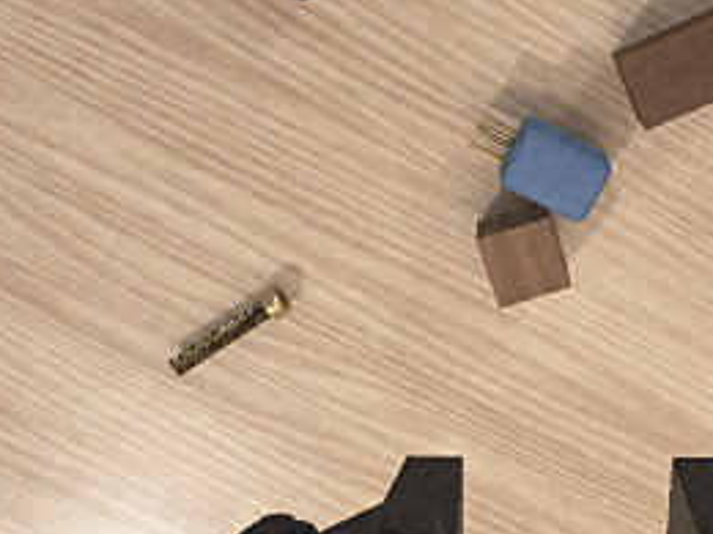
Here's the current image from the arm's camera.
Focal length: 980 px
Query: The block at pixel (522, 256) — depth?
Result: About 421 mm
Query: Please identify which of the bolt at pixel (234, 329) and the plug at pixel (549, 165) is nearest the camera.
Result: The plug
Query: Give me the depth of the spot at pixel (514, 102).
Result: About 435 mm
